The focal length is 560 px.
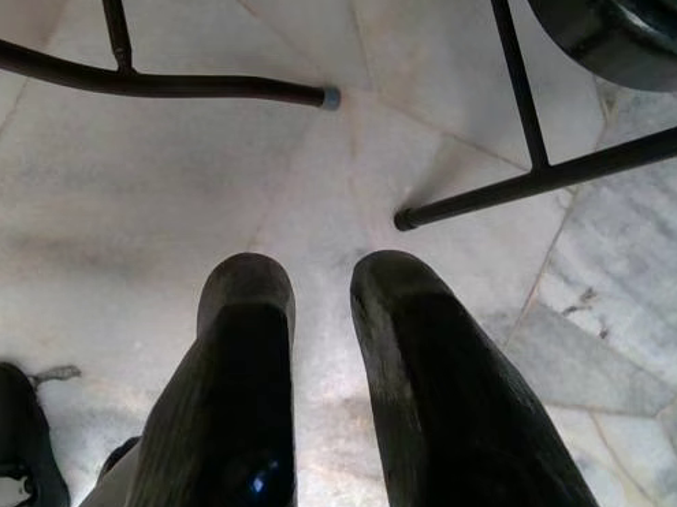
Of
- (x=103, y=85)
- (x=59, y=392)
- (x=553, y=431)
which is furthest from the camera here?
(x=59, y=392)

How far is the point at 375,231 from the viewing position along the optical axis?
0.660 metres

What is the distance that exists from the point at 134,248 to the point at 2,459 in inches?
10.11

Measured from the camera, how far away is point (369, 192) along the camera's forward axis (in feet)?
2.166

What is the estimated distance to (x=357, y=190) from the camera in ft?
2.164

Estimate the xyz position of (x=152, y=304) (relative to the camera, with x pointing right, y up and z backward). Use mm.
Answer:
(-217, -59, -634)

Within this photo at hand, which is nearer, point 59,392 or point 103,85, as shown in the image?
point 103,85

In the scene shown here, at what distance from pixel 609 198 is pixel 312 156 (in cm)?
35.4

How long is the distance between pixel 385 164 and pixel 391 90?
3.45 inches

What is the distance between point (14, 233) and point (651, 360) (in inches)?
30.23

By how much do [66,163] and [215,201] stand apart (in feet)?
0.597

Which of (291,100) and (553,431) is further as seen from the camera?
(291,100)

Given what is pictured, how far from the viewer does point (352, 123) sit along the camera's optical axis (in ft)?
2.167

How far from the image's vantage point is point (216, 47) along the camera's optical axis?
64.6 centimetres

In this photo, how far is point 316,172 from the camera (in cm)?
65.7

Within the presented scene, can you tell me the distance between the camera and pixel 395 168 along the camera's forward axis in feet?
2.175

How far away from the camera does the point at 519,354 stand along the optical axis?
2.208 ft

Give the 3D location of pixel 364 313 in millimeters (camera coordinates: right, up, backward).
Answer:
(4, -10, -91)

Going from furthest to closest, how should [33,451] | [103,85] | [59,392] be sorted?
[59,392], [33,451], [103,85]

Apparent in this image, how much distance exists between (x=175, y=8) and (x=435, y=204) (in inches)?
15.07

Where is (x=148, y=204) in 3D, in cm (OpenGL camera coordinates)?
(-22.4, 5.8, -63.8)

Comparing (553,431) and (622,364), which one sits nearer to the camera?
(553,431)

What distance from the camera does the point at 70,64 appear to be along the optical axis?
44.1 centimetres
